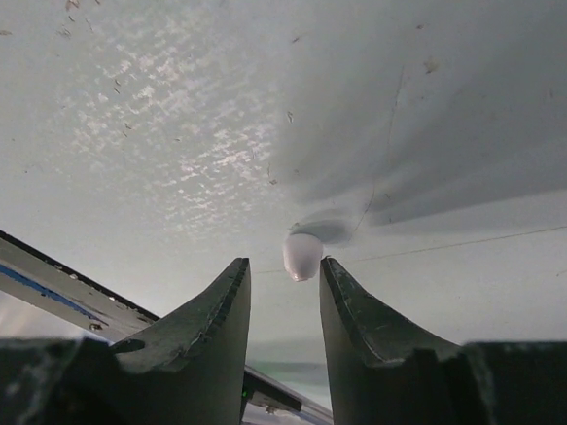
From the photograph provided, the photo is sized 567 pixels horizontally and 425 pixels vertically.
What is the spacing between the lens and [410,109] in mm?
102

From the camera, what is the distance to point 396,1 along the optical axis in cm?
8.1

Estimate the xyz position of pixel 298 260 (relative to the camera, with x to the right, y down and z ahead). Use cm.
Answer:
(0.6, 1.8, 16.1)

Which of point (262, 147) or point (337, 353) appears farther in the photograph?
point (262, 147)

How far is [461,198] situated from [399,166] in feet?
0.07

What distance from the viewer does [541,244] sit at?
5.22 inches

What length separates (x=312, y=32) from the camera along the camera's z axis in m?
0.09

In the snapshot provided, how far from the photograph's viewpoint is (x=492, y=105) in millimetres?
95

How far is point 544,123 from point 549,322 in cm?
11.6

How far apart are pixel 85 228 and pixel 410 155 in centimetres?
16.9

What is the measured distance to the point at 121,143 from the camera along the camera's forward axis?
0.14 meters

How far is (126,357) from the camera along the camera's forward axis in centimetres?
4.1

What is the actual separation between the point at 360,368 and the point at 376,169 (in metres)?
0.07

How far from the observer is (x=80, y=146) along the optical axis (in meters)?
0.15

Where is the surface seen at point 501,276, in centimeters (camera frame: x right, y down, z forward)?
(8.1, 2.4, 15.4)

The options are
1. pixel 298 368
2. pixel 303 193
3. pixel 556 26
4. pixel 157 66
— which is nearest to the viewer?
pixel 556 26

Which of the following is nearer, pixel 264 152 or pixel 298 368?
pixel 264 152

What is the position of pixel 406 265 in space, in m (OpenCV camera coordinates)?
(0.048, 0.021, 0.165)

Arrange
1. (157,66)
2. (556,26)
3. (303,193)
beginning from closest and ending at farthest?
(556,26) < (157,66) < (303,193)

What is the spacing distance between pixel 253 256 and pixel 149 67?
10.1 cm

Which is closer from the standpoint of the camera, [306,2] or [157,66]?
[306,2]

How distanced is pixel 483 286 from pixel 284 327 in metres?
0.14

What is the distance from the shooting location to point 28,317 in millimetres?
407
